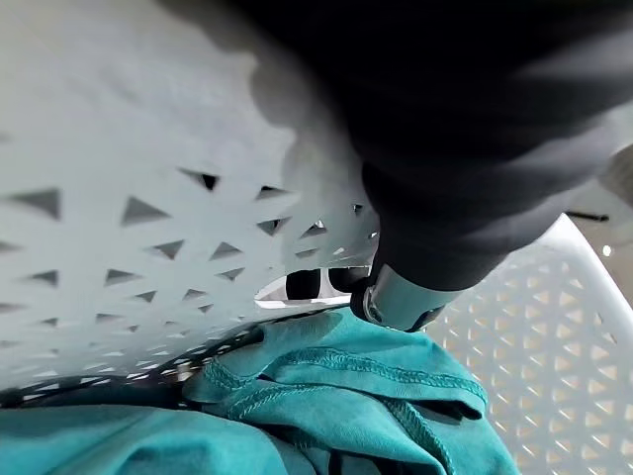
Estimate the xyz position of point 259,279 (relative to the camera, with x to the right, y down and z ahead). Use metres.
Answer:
(-0.018, 0.009, 0.084)

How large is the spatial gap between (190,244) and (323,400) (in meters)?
0.09

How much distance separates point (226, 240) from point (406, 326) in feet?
0.22

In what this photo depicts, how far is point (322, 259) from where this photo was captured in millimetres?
87

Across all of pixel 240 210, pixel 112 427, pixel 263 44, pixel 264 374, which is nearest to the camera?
pixel 263 44

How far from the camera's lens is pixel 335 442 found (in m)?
0.11

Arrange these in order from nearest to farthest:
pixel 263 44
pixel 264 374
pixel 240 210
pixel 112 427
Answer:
pixel 263 44
pixel 240 210
pixel 112 427
pixel 264 374

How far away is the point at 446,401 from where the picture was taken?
138 millimetres

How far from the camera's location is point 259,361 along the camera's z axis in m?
0.13

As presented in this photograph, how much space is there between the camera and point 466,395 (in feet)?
0.46

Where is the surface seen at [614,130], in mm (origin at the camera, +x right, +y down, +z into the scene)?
(52, -21, 53)

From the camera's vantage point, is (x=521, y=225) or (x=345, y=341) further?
(x=345, y=341)

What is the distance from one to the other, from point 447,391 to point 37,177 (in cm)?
15.6

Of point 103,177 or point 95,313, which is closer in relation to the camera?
point 103,177

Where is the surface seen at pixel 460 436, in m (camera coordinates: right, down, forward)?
(0.061, 0.085, 0.133)

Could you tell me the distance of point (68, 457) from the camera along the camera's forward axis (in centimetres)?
9.4

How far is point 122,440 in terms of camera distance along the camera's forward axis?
0.318 feet

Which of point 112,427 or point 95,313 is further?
point 112,427

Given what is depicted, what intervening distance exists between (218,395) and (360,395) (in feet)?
0.20

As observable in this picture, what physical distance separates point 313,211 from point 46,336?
0.233 feet

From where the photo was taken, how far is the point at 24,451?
0.288 ft

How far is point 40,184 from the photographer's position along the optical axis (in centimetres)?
4.0

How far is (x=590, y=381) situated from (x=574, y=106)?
169mm
